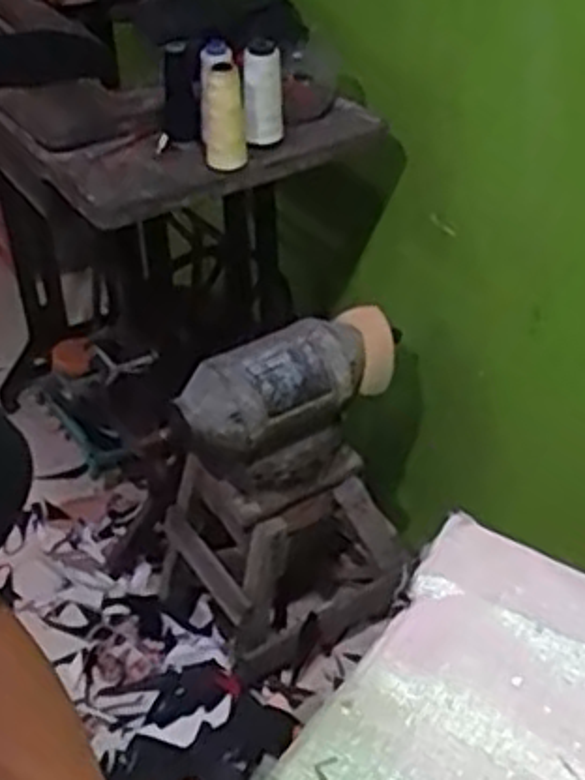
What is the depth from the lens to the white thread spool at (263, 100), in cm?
122.2
